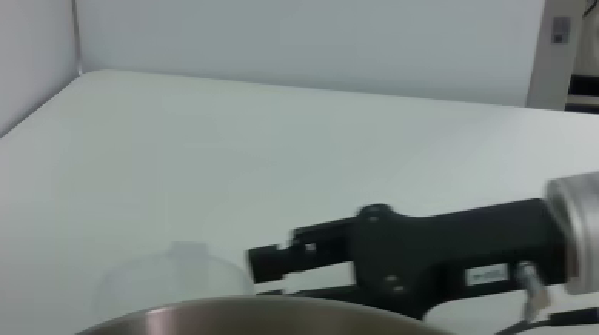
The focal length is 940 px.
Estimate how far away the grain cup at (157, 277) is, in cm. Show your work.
Physical size ≈ 8.6 cm
Edges: (97, 288), (234, 264)
Apparent size = √((234 − 97)² + (288 − 264)²) = 139 px
Depth = focal length × physical size ÷ apparent size = 940 × 8.6 ÷ 139 = 58.2 cm
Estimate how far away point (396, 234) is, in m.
0.45
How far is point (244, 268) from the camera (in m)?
0.57
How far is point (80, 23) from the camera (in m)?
0.87
